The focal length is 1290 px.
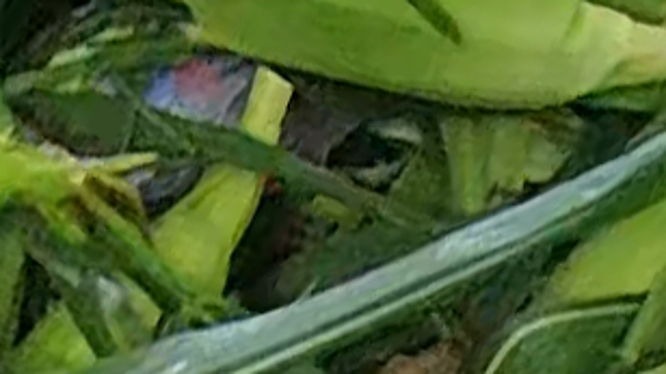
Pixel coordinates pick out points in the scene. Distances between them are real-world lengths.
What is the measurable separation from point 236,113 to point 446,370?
0.142 m

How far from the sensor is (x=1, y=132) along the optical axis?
16.96 inches

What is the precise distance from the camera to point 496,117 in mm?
591

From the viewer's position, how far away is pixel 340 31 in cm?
54.5

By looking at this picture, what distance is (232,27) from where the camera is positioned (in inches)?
21.95

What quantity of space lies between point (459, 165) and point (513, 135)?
29 mm

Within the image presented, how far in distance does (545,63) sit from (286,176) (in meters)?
0.143

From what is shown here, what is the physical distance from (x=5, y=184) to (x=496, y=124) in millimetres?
243

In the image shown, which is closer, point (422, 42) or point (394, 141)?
point (422, 42)

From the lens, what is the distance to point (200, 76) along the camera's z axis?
1.812ft

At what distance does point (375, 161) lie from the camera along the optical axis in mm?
631

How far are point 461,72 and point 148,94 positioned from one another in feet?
0.455

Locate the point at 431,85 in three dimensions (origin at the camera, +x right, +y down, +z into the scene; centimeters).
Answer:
(4.4, -4.5, 57.0)

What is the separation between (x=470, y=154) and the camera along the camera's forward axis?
23.12 inches

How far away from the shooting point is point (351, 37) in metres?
0.545

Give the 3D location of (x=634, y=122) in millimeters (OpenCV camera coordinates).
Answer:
(146, -31, 617)

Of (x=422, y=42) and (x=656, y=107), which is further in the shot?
(x=656, y=107)

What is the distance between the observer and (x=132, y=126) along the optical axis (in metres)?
0.523

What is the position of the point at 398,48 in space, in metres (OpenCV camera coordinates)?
(0.028, -0.059, 0.550)

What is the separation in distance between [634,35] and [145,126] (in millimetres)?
232
